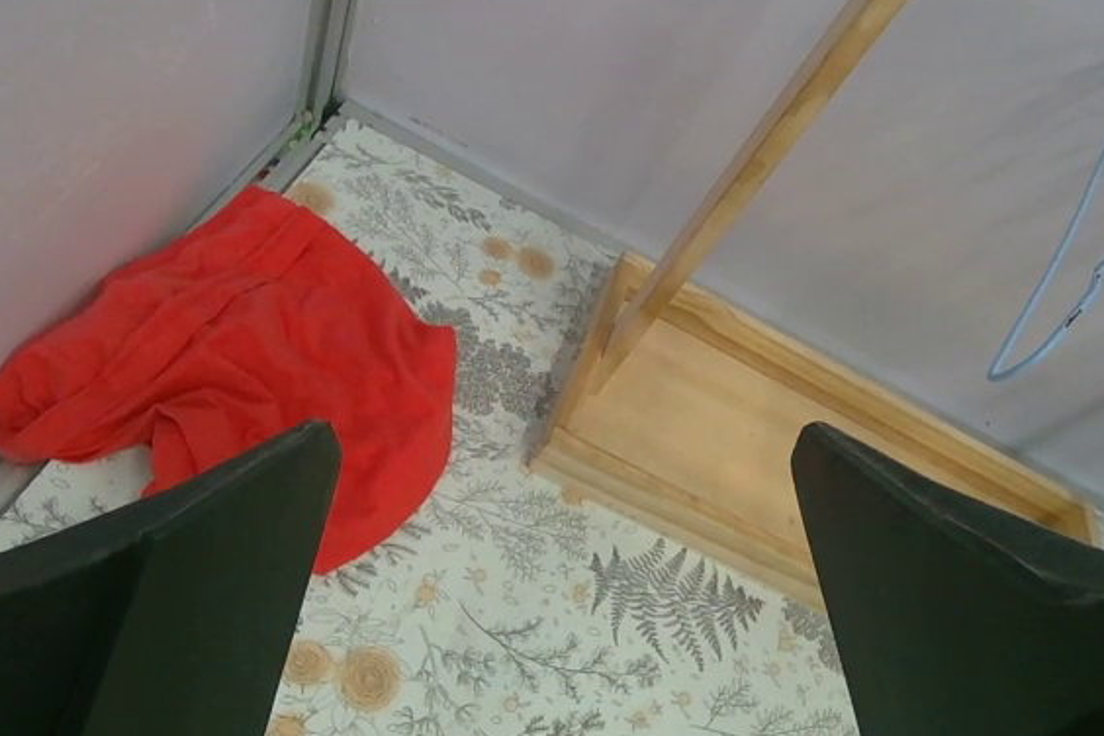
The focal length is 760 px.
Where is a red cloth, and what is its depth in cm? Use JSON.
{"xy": [257, 327], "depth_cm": 53.6}
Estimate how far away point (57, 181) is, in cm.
45.1
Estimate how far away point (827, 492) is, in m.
0.13
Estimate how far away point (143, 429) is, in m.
0.48
